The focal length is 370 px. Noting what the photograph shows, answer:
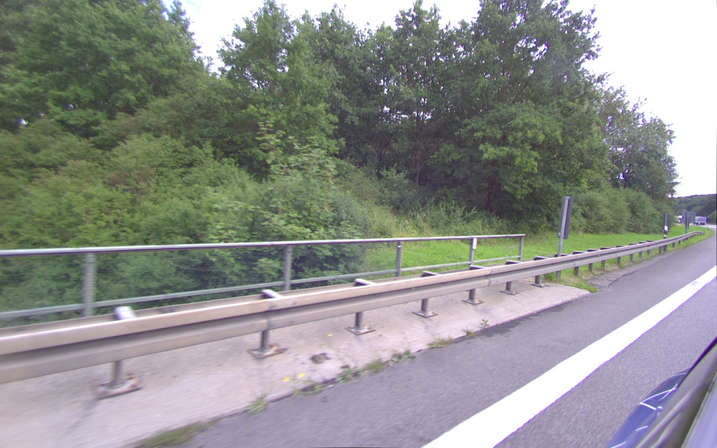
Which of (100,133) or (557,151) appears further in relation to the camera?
(557,151)

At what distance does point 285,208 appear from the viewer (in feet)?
24.7

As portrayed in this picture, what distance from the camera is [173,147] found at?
47.9ft

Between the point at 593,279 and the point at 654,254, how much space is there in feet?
32.5

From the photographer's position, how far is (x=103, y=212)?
10947 millimetres

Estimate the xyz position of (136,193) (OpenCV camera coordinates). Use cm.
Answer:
(-763, -89, 1304)

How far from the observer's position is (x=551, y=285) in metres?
8.14

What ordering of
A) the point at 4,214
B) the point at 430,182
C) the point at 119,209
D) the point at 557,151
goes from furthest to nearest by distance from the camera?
the point at 430,182 > the point at 557,151 > the point at 4,214 > the point at 119,209

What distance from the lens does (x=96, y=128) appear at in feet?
53.1

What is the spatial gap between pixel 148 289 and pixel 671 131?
79.9 metres

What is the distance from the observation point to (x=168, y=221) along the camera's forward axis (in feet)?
32.1

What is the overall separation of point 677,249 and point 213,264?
24952 millimetres

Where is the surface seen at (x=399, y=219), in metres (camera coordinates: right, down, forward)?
(2.49, -0.01, 19.98)

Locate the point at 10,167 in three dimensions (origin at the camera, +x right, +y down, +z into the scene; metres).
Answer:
(-15.65, -2.28, 16.91)

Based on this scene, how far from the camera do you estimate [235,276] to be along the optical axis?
22.7 feet

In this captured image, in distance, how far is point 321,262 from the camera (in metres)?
8.61

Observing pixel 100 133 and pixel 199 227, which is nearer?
pixel 199 227

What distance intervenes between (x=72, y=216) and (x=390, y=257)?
9592mm

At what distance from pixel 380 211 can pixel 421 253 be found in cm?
500

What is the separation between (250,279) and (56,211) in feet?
23.7

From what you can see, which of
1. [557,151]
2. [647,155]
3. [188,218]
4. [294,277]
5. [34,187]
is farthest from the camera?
[647,155]

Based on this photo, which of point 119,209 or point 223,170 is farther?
point 223,170

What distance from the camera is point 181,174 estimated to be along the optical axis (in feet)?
48.0
